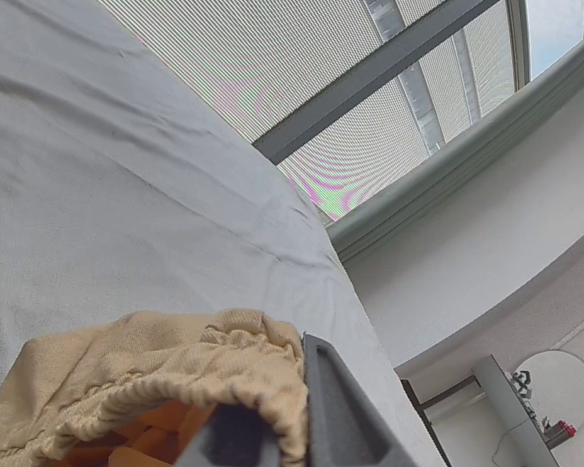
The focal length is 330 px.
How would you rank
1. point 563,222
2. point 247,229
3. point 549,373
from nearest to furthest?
point 247,229, point 563,222, point 549,373

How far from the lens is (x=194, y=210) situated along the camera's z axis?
62.6cm

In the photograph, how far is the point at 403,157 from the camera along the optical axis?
1.819 meters

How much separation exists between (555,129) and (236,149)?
219.2cm

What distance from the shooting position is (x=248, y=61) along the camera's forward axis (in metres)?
1.215

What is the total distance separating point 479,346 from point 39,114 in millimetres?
2800

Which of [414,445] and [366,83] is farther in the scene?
[366,83]

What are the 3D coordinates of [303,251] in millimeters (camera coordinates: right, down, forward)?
(39, 59, 1103)

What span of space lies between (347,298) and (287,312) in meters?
0.549

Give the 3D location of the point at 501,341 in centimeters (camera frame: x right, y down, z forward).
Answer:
(156.2, 87.1, 220.0)

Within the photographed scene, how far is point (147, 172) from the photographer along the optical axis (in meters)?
0.548

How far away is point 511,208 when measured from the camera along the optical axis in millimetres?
1836

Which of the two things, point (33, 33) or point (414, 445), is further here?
point (414, 445)

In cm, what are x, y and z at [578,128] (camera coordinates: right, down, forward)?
(200.7, -63.1, 172.0)

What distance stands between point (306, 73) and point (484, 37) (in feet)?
3.334

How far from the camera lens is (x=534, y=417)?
1659 millimetres

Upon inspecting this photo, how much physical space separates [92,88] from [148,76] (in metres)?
0.310

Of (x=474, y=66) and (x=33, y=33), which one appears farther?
(x=474, y=66)

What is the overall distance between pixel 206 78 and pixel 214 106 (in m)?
0.140

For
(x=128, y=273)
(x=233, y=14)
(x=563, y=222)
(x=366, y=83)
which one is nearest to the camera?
(x=128, y=273)

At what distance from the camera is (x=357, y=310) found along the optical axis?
1249 mm

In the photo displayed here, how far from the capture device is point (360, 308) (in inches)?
51.90

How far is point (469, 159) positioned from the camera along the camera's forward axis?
1868 millimetres
